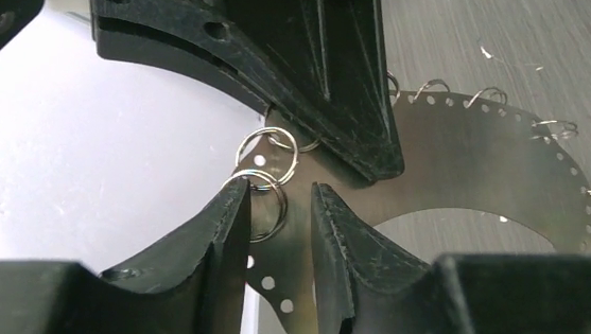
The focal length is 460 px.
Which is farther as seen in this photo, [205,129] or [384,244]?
[205,129]

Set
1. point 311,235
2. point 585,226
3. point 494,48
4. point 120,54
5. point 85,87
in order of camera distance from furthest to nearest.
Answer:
point 85,87 → point 494,48 → point 585,226 → point 120,54 → point 311,235

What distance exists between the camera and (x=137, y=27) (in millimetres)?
159

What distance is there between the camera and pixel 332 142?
15.9cm

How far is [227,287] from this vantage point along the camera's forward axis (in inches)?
3.87

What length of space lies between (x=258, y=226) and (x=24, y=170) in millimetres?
760

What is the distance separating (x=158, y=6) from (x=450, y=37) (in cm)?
62.3

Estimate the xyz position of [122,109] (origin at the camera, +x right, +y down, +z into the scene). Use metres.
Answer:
(-0.351, -0.117, 0.917)

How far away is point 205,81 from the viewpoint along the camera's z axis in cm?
17.6

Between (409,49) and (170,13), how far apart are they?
668 mm

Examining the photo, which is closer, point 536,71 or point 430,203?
point 430,203

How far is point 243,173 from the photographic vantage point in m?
0.151

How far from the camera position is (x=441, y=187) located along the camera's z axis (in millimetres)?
182

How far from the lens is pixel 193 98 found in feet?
3.431

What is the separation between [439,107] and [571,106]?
15.37 inches

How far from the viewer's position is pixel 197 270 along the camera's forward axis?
0.077m

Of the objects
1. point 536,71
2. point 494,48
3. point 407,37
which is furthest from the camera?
point 407,37

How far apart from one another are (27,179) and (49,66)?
23.7 centimetres

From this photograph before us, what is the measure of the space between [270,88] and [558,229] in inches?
5.38

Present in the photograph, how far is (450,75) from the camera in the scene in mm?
657

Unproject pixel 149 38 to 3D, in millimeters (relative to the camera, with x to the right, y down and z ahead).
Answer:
(-52, -46, 160)

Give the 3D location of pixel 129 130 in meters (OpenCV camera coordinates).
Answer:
(-0.332, -0.073, 0.910)

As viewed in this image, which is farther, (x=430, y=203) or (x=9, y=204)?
(x=9, y=204)
